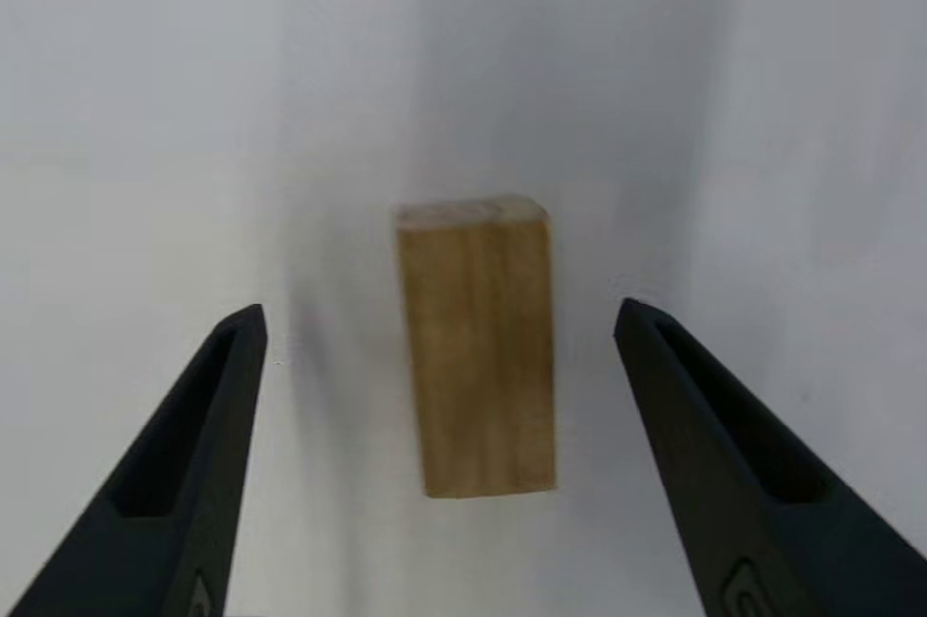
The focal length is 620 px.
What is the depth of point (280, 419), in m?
0.156
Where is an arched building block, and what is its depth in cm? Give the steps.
Position in the image: (475, 345)
Opposite edges: (410, 355), (554, 340)
Apparent span = √((554 − 410)² + (355 − 340)²) = 145 px
Real span ≈ 2.6 cm
Depth = focal length × real span / apparent span = 620 × 2.6 / 145 = 11.1 cm
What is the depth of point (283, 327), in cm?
14.7
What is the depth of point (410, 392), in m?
0.152
